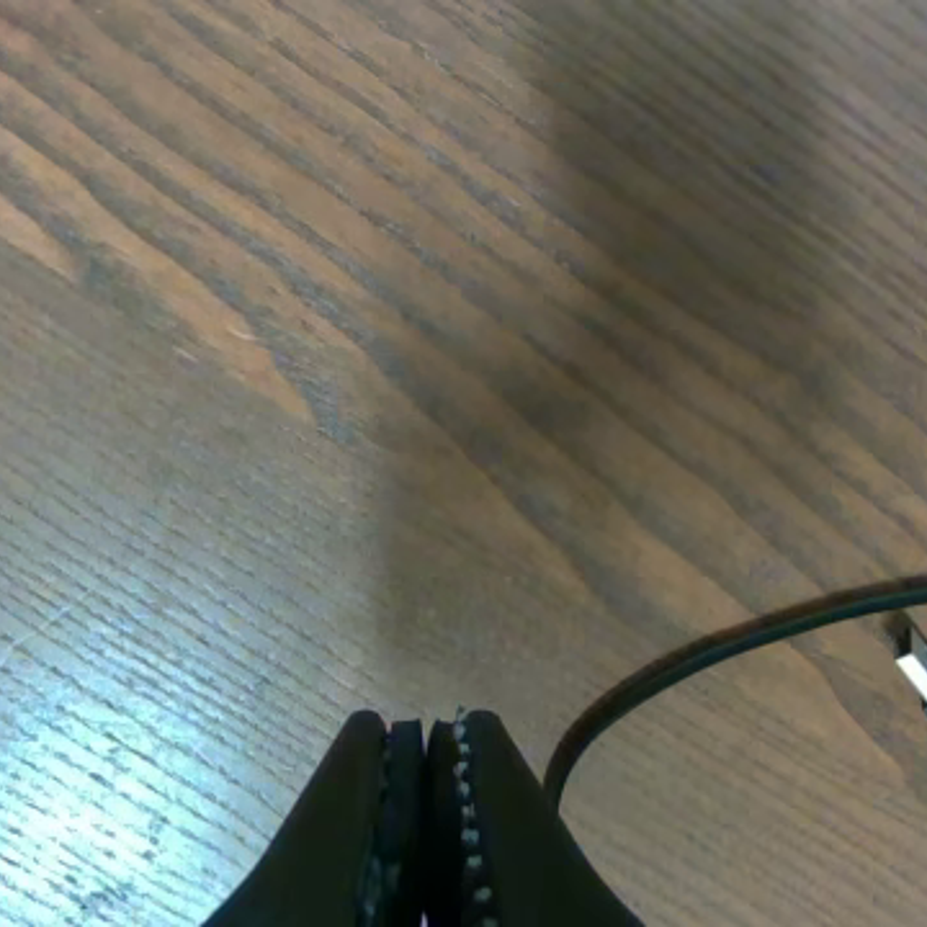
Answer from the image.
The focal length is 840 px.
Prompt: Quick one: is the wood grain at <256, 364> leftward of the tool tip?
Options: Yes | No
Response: Yes

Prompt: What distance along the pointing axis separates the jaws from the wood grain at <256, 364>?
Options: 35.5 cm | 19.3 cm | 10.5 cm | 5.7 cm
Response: 10.5 cm

